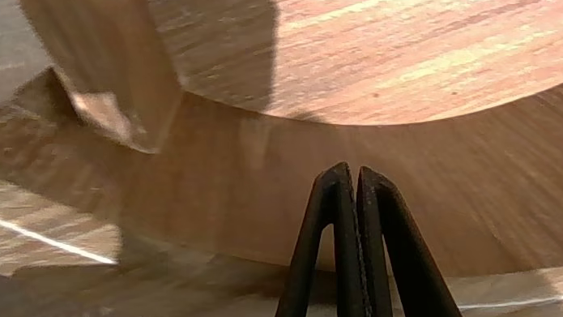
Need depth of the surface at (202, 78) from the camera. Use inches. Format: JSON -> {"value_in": 7.2}
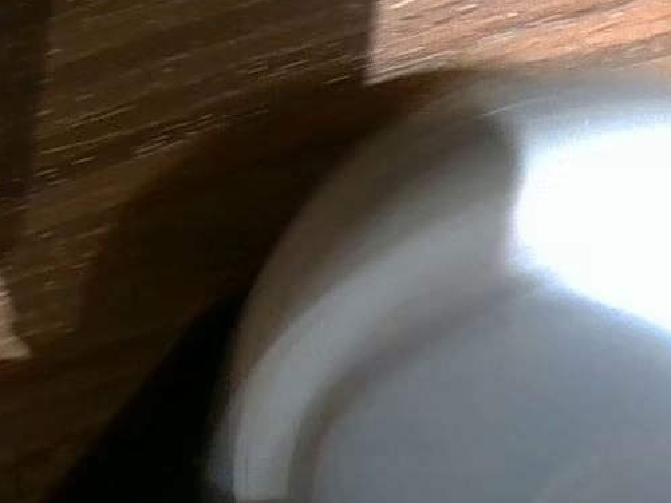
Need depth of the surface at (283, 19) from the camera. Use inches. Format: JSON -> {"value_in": 4.8}
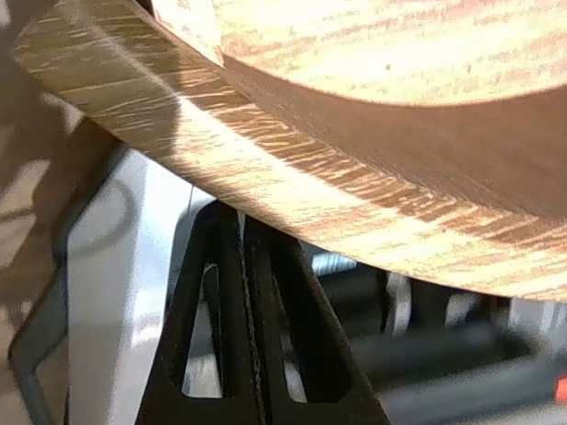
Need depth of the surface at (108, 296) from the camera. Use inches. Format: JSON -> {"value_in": 19.2}
